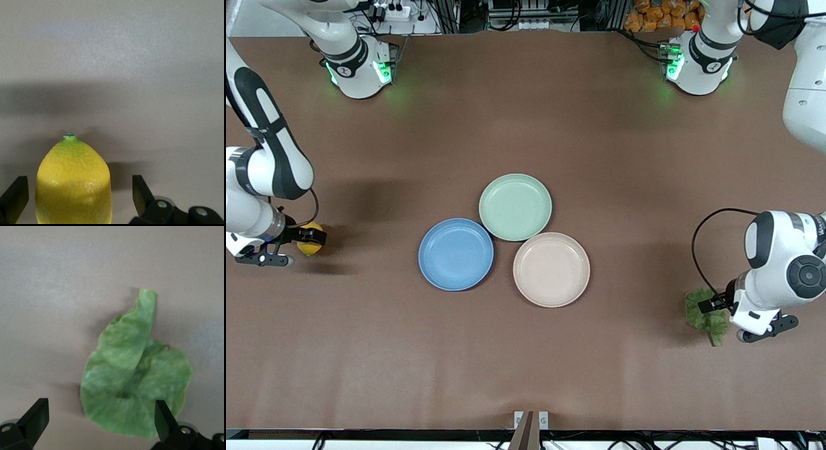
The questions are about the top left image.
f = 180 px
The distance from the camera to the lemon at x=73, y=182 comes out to 12 centimeters.
